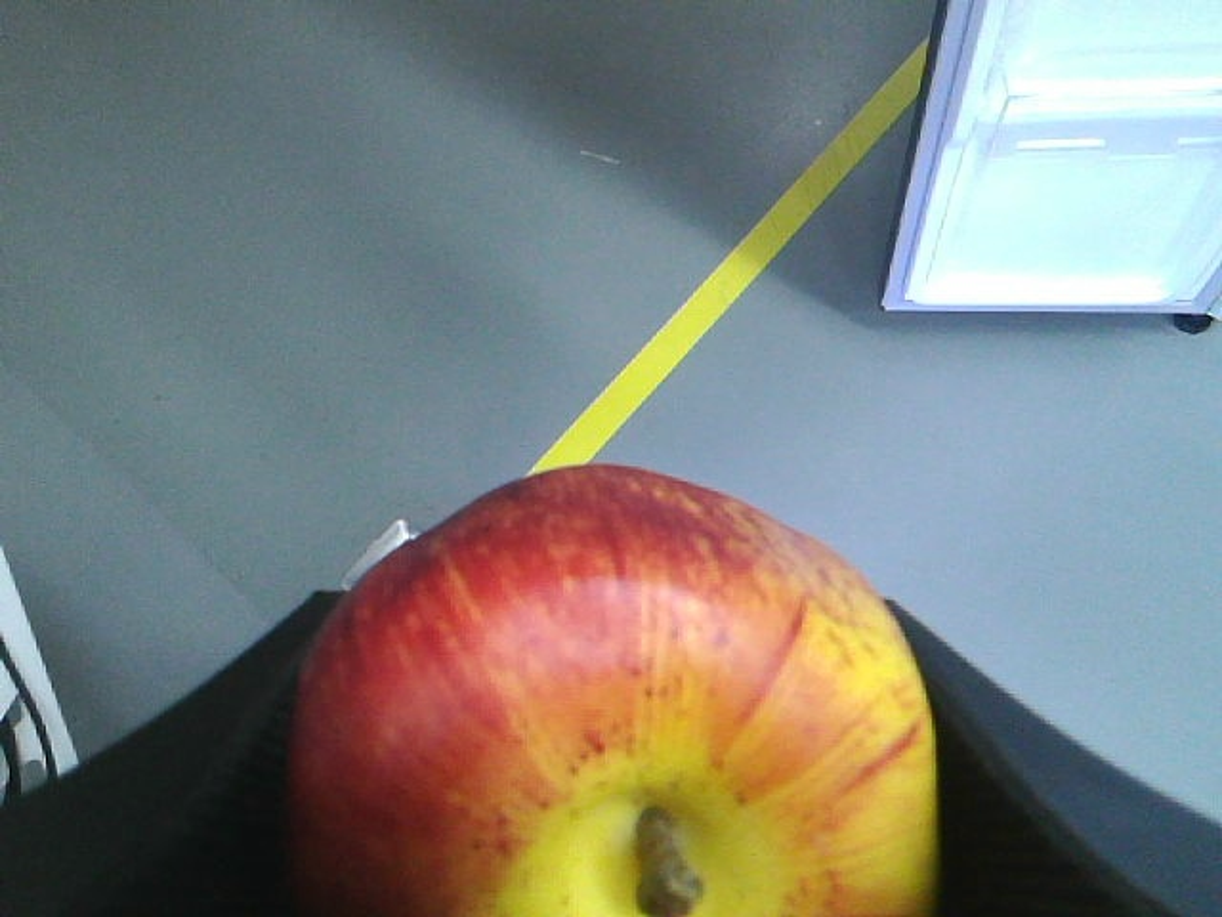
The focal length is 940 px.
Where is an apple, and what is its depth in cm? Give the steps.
Location: (613, 696)
Edges: (298, 690), (923, 690)
Size in pixels = 923 - 298 = 625 px
True size ≈ 6.3 cm
Depth = focal length * true size / size in pixels = 940 * 6.3 / 625 = 9.5 cm
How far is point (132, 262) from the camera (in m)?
1.540
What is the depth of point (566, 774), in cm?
8.6
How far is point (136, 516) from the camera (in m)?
1.314
